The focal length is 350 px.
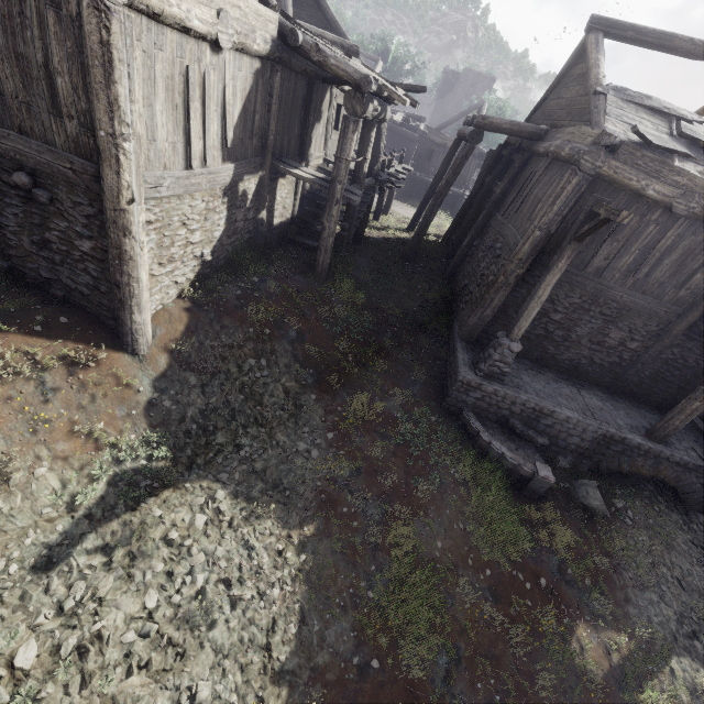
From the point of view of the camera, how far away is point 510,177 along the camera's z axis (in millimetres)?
12734

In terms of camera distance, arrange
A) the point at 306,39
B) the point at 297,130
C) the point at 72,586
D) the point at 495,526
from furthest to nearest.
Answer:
1. the point at 297,130
2. the point at 306,39
3. the point at 495,526
4. the point at 72,586

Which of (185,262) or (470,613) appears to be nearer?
(470,613)

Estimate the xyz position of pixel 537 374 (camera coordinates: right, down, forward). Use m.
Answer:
(5.70, 0.69, 10.83)

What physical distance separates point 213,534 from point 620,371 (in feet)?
40.0

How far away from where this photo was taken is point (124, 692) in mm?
4562

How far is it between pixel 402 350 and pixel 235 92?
7.69 metres

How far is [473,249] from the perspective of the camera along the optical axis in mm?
13727

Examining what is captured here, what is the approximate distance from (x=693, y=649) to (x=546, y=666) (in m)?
3.75

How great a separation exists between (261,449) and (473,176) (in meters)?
37.5

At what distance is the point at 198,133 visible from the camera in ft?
21.8

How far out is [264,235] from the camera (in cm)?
1105

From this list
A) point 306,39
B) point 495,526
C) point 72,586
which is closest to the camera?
point 72,586

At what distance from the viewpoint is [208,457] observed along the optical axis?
7047 mm

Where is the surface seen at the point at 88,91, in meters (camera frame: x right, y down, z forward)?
(-3.60, -3.55, 4.80)

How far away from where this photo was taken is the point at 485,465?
8.41 metres

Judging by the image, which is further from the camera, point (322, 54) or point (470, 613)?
point (322, 54)

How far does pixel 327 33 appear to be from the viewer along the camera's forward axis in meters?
11.0

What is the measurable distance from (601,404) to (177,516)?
37.3ft

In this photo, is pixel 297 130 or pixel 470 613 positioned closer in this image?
pixel 470 613

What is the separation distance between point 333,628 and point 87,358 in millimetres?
6261

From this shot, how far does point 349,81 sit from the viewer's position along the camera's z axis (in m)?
8.30

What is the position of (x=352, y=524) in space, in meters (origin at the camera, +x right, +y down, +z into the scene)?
(0.01, 3.43, 7.00)
